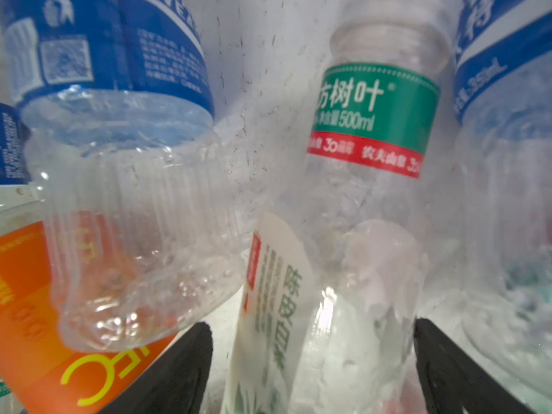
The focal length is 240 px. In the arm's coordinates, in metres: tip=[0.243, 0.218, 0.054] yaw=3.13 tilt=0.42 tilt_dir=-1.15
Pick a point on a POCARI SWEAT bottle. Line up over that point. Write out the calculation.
POCARI SWEAT bottle: pixel (111, 93)
Spot straight below the gripper: (319, 287)
Offset right in the image: about -0.054 m
Offset up in the image: about 0.081 m
Image right, in the arm's axes = (cos(yaw), sin(yaw)) = (cos(3.13), sin(3.13)) = (-1.000, 0.012)
Image up, in the arm's axes = (-sin(yaw), cos(yaw)) = (-0.012, -1.000)
Move = offset right * image right + offset up * image up = -0.054 * (-1.000, 0.012) + 0.081 * (-0.012, -1.000) = (0.053, -0.082) m
Goal = tip + move = (0.243, 0.218) + (0.053, -0.082) = (0.296, 0.136) m
Distance to move = sqrt(0.053^2 + (-0.082)^2) = 0.098 m
Lined up before the move (within 0.02 m)? 0.098 >= 0.02, so no
